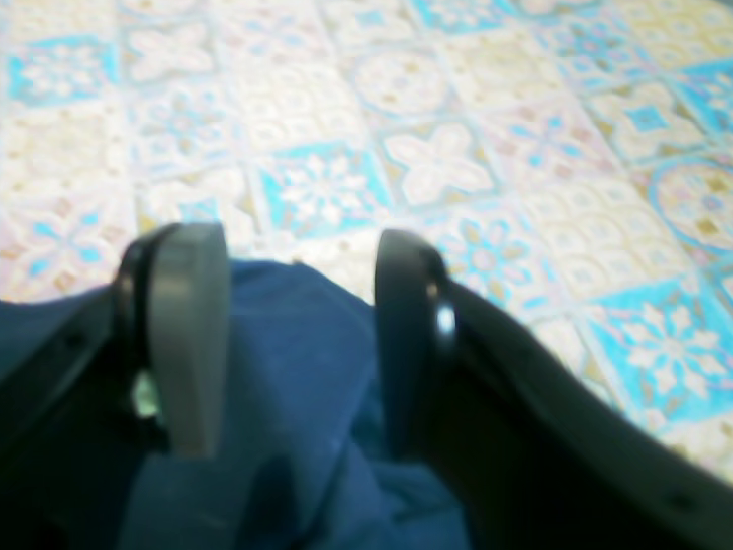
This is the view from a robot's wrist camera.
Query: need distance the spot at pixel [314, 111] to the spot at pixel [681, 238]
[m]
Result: Roughly 0.275m.
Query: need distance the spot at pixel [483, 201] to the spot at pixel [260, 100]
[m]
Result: Roughly 0.185m.
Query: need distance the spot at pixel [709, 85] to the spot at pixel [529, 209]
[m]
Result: Roughly 0.225m.
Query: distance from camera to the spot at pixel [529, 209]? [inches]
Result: Maybe 16.0in.
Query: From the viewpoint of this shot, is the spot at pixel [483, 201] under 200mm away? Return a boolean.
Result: false
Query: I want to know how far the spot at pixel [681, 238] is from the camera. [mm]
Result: The spot at pixel [681, 238] sits about 413mm away.
